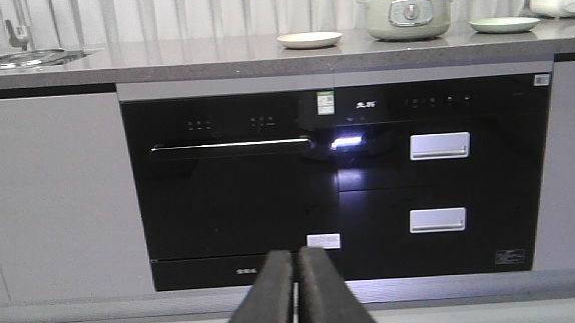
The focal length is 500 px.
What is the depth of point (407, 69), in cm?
132.7
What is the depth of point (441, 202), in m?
1.472
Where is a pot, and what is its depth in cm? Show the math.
Pixel: (399, 16)
Edges: (366, 19), (449, 11)
Size in the image = sqrt((449 - 366)^2 + (19 - 11)^2) = 83 px
Real size ≈ 23.2 cm
Distance = focal length * real size / size in the image = 500 * 23.2 / 83 = 139.8 cm
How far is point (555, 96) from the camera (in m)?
1.354
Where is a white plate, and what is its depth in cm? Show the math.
Pixel: (301, 39)
Edges: (278, 40), (338, 40)
Size in the image = 338 - 278 = 60 px
Real size ≈ 17.5 cm
Distance = focal length * real size / size in the image = 500 * 17.5 / 60 = 145.8 cm
